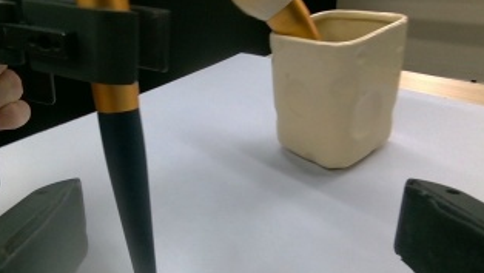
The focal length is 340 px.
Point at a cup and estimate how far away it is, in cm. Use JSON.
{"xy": [336, 73], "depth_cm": 23.0}
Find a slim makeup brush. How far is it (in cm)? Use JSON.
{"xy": [114, 96], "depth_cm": 11.8}
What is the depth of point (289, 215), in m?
0.251
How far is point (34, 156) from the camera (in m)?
0.402
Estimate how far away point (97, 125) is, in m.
0.443
